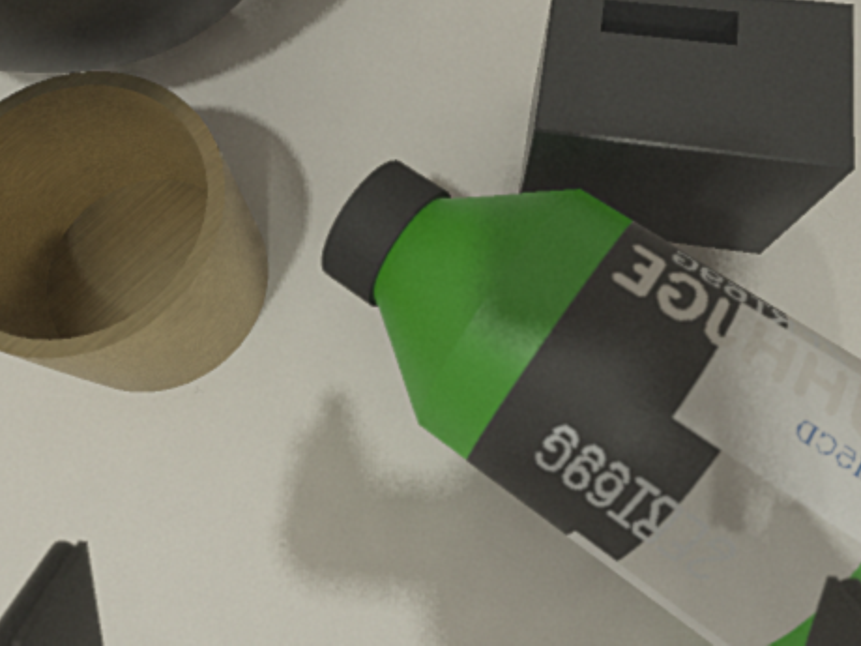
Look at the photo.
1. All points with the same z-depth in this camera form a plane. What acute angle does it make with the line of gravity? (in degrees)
74°
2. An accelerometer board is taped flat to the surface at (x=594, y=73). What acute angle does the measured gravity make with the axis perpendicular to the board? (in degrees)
0°
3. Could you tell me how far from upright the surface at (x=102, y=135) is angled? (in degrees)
2°
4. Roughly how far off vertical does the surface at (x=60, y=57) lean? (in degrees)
25°
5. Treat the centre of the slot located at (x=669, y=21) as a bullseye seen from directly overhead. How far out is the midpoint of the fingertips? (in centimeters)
12.4 centimeters
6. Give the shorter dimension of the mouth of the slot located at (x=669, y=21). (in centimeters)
0.8 centimeters
